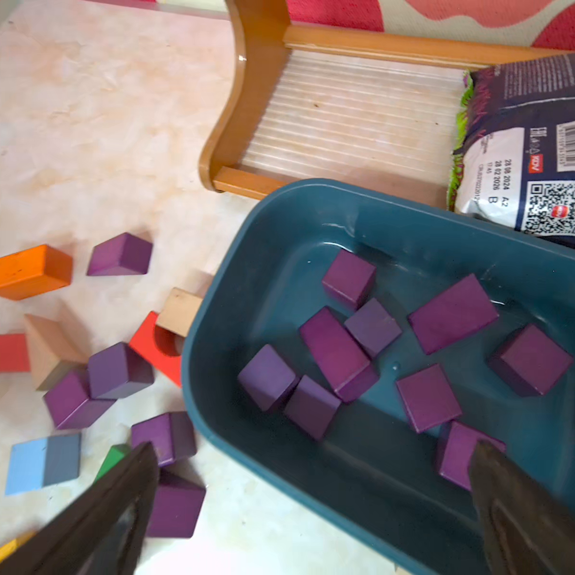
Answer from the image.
**Question:** Suppose the robot spins its wrist half a turn around the camera's viewing axis. Would the orange block near (31, 272) then appear left or right of the purple brick near (459, 312)?
**Answer:** right

**Question:** If the gripper needs to reach the orange block near (31, 272), does it go right or left from the camera's viewpoint?
**Answer:** left

**Question:** Sweeping your eyes across the image from left to right, which do you reach first, the purple brick near (459, 312) or the red block near (2, 356)?
**Answer:** the red block

**Question:** After spinning the image a half circle, would the red block near (2, 356) lie left or right of centre?
**Answer:** right

